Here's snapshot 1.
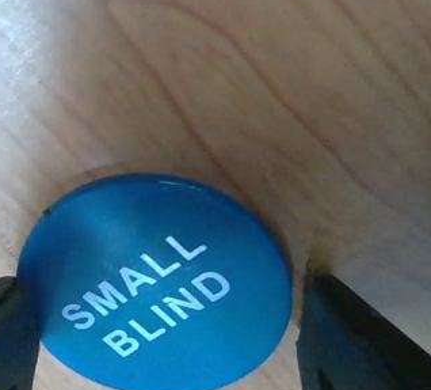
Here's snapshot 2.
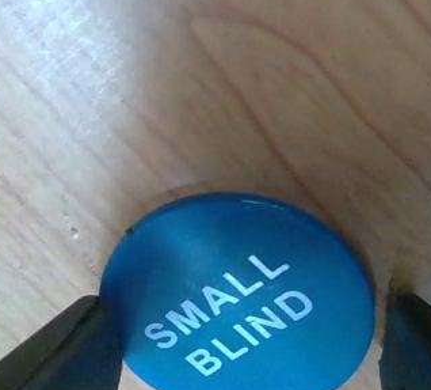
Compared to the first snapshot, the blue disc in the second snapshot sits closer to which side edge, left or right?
right

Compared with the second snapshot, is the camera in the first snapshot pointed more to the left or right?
right

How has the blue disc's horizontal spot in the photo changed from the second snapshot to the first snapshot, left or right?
left

